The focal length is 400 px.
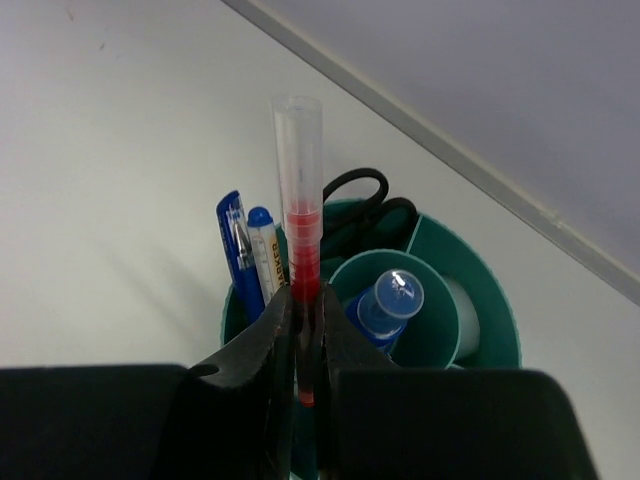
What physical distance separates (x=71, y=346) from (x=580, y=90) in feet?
1.308

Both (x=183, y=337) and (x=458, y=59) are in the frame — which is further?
(x=458, y=59)

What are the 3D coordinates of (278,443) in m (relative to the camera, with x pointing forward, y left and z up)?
(0.096, 0.011, -0.049)

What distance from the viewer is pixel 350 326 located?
0.103 m

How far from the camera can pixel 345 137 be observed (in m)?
0.369

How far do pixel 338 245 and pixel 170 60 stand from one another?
290mm

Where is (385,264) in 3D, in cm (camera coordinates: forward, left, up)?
(18.9, -3.0, -1.0)

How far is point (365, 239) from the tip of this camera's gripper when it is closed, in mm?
77

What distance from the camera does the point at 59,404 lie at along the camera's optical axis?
33 mm

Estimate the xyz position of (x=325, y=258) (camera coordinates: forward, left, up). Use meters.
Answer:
(0.212, -0.002, -0.008)

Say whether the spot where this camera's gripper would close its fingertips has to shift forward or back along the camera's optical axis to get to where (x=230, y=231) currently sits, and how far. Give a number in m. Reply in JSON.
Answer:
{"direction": "forward", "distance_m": 0.030}

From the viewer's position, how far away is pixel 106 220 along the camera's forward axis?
29.6 cm

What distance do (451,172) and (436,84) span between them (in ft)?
0.273

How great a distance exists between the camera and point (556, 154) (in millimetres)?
334

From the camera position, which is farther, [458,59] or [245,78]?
[245,78]

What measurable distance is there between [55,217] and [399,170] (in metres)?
0.282

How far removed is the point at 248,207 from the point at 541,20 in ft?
0.836

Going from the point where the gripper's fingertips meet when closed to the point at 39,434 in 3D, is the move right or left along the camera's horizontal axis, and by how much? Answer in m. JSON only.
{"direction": "left", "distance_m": 0.017}

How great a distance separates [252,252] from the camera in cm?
18.2

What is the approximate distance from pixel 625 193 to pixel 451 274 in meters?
0.202

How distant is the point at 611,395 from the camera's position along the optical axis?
0.293 meters

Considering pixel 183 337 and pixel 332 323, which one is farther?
pixel 183 337

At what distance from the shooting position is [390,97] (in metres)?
0.411

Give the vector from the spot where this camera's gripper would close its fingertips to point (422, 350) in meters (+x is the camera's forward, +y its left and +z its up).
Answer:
(0.036, -0.052, -0.031)

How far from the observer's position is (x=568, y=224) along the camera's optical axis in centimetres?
36.7

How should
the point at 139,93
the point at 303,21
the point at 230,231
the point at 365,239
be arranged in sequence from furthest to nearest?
1. the point at 303,21
2. the point at 139,93
3. the point at 365,239
4. the point at 230,231

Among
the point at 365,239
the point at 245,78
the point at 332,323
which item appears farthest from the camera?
the point at 245,78
